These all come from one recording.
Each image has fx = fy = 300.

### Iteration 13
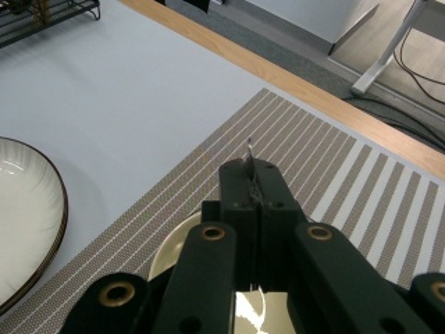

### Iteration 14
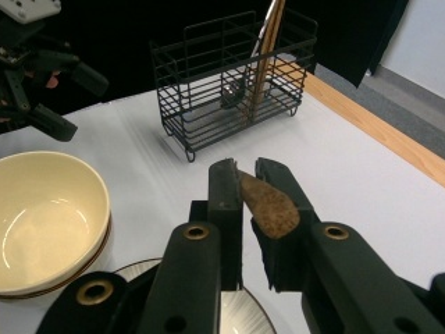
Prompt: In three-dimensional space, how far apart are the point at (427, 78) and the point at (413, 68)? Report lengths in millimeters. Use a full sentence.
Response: Measured in 3D, the distance from the point at (427, 78) to the point at (413, 68) is 90 mm.

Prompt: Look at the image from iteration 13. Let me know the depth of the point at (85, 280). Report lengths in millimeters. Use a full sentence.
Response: Seen from the camera, the point at (85, 280) lies at a depth of 258 mm.

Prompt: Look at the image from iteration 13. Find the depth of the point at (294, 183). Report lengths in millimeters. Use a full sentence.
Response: The camera sees the point at (294, 183) at a depth of 352 mm.

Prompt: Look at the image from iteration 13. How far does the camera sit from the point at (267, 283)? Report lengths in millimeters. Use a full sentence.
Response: Seen from the camera, the point at (267, 283) lies at a depth of 80 mm.

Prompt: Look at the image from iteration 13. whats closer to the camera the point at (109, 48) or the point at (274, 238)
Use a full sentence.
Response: Of the point at (109, 48) and the point at (274, 238), nearest the camera position is the point at (274, 238).

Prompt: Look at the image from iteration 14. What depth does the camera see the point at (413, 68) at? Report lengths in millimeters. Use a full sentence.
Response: Relative to the camera, the point at (413, 68) sits at a depth of 1637 mm.

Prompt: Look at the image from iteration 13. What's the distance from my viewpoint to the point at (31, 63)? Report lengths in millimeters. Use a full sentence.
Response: The photo places the point at (31, 63) at a depth of 413 mm.

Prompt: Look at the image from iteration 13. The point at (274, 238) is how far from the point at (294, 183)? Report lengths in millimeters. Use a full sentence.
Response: The point at (294, 183) and the point at (274, 238) are 282 mm apart.

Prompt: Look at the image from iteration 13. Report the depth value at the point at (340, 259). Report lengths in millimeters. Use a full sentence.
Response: The distance between the camera and the point at (340, 259) comes out to 63 mm.

